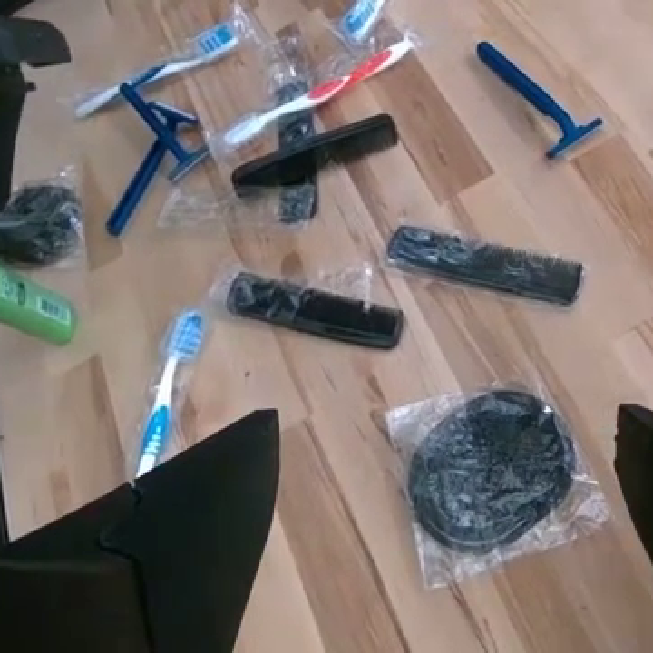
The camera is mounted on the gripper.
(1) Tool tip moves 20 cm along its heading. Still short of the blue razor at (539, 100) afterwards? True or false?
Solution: true
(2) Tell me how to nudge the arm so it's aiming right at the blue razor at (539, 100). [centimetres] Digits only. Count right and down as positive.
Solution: (8.3, -6.0)
